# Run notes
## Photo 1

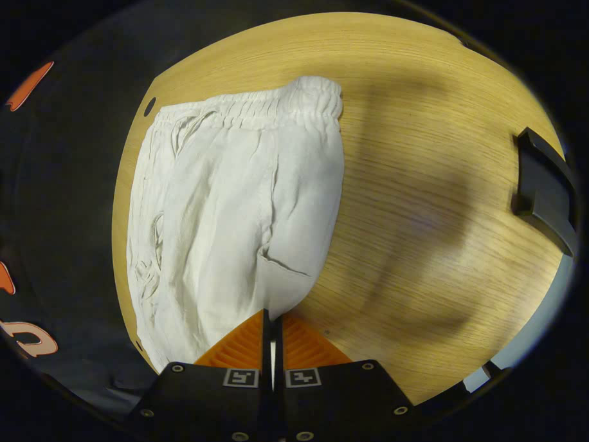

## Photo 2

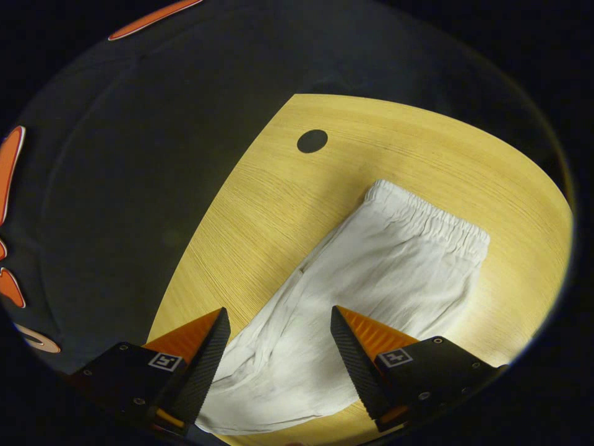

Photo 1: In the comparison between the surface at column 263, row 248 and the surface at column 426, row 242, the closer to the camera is the surface at column 426, row 242.
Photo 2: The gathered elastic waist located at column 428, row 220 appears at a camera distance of 0.19 meters.
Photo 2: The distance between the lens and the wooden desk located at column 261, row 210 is 0.32 meters.
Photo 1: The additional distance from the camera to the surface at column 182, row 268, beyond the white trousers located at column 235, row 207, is 0.03 meters.
